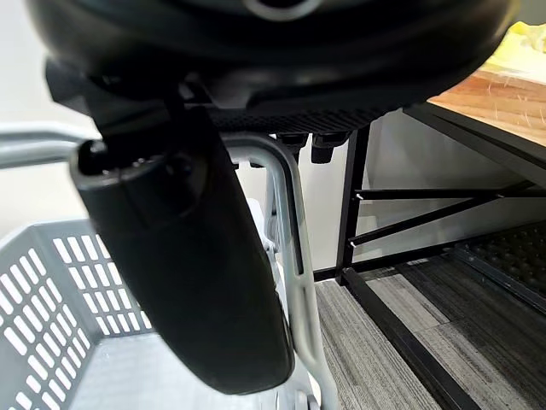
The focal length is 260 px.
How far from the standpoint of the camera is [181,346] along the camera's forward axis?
0.07 m

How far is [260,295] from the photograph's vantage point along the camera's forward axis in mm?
69

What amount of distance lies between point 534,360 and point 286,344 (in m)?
0.92

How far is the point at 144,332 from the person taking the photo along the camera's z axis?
379 millimetres

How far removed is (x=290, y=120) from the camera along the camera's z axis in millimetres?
67

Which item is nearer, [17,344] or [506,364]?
[17,344]

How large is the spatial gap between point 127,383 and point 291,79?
1.349 ft

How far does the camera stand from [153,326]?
0.07 meters

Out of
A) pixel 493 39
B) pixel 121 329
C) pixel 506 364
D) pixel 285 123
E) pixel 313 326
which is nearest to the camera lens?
pixel 493 39

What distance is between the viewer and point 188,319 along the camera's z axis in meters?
0.07

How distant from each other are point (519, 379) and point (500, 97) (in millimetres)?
680

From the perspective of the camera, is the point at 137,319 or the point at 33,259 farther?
the point at 137,319

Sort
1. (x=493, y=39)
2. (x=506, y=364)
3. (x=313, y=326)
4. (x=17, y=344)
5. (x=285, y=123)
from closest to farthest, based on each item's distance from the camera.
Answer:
(x=493, y=39)
(x=285, y=123)
(x=313, y=326)
(x=17, y=344)
(x=506, y=364)

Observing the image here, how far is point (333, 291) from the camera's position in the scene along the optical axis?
2.962ft

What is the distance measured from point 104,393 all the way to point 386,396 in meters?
0.59

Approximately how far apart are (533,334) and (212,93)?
3.343 ft

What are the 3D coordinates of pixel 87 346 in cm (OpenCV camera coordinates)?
(-25.6, 18.5, 35.6)

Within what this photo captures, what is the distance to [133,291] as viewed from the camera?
6.1cm

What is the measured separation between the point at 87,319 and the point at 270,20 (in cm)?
44.9

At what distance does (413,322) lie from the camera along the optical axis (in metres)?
0.77

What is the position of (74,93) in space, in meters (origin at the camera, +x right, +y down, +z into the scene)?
(-0.039, -0.023, 0.050)

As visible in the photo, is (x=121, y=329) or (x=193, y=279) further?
(x=121, y=329)

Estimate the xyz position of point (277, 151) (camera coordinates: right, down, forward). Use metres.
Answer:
(0.002, -0.019, 0.078)
